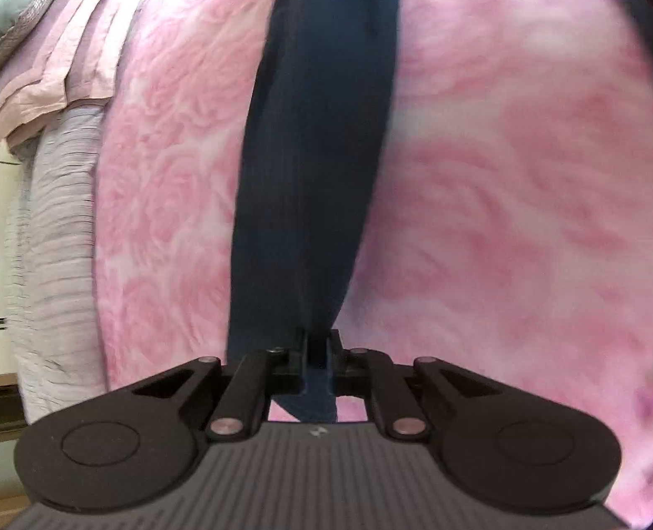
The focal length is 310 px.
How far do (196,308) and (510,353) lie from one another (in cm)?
25.9

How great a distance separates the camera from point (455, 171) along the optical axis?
15.2 centimetres

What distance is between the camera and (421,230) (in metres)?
0.166

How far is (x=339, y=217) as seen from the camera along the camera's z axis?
16.2 cm

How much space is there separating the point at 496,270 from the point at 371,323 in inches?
3.18

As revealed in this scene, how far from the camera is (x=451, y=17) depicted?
0.461 ft

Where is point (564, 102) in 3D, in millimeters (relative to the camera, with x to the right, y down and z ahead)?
(134, -92, 117)

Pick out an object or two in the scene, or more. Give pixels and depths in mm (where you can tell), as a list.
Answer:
- dark navy garment (308, 162): 161 mm
- grey ribbed cover (54, 246)
- pink rose-patterned blanket (166, 204)

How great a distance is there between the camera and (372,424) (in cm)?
6.4

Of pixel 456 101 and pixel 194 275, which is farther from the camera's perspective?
pixel 194 275

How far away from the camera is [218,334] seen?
0.258m

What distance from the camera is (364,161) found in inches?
6.33

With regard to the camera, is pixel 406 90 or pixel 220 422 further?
pixel 406 90

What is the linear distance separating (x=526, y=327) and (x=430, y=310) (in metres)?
0.057

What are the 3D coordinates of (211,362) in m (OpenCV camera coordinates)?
(-0.036, 0.030, 0.088)

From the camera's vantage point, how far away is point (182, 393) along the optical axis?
0.069 m

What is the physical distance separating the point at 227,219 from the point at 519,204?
0.219m

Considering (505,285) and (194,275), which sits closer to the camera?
(505,285)
